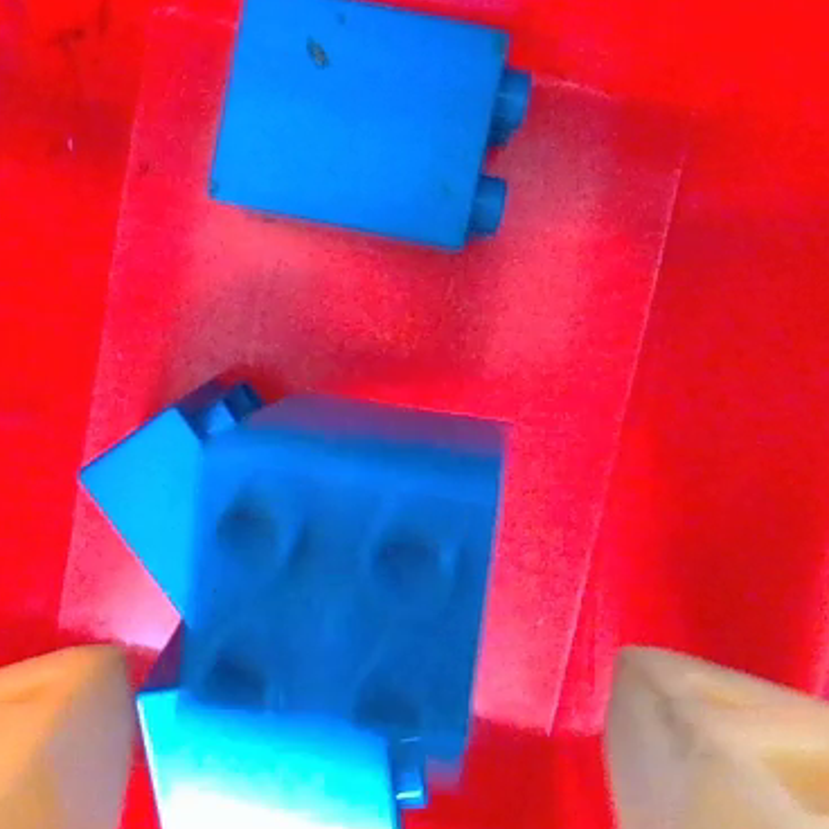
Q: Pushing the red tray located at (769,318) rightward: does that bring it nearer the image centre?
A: No
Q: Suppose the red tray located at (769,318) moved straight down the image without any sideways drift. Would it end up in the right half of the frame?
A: Yes
